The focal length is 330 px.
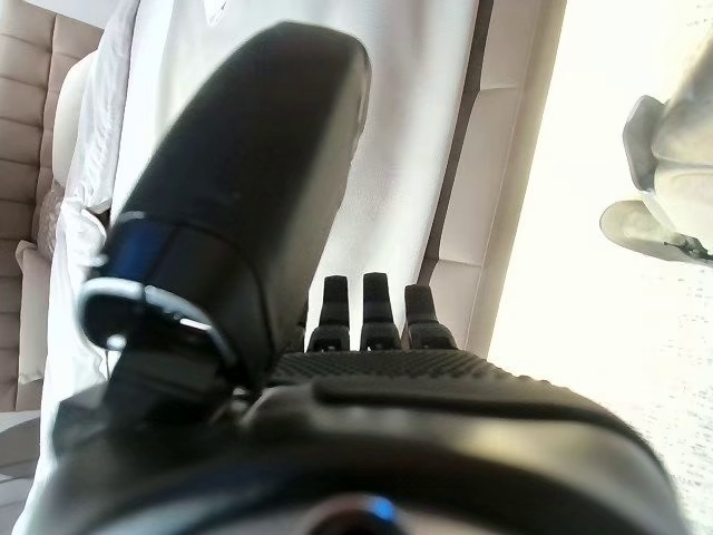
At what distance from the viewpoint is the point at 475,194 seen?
1.440ft

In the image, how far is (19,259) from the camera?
1.70 metres

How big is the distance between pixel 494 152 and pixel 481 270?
15.0 cm

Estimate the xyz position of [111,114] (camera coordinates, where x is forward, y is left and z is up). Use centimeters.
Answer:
(107.9, 68.3, 47.0)

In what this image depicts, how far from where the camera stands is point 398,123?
0.41m

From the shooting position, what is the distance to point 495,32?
430 mm

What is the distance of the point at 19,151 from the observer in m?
1.66

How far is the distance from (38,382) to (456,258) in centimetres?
238.4

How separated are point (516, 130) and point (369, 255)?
24.0 centimetres

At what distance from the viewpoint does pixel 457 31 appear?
412 millimetres

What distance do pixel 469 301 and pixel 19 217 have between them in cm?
215.1

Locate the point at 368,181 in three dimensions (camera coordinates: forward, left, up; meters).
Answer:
(0.415, -0.046, 0.102)

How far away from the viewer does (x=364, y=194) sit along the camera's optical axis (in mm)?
417

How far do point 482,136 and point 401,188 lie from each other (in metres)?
0.12

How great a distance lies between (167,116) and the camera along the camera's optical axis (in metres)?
0.64

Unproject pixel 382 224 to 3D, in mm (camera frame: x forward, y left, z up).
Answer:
(426, -66, 51)

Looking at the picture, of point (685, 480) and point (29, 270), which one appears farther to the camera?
point (29, 270)

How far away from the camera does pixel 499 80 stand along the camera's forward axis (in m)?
0.43

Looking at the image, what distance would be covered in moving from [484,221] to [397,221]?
114mm
